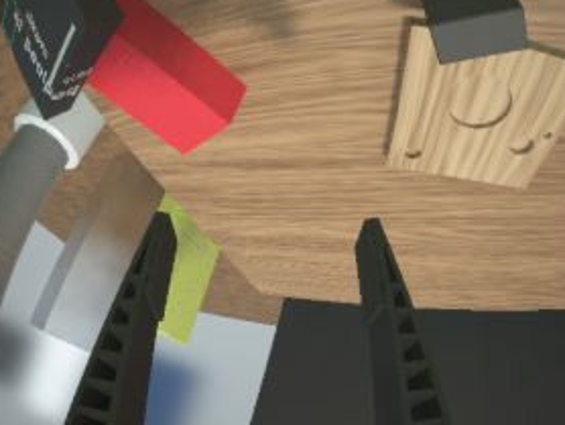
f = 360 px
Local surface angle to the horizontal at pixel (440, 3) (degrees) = 90
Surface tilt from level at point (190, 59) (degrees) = 90
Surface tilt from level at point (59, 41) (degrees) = 28
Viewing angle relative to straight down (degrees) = 60
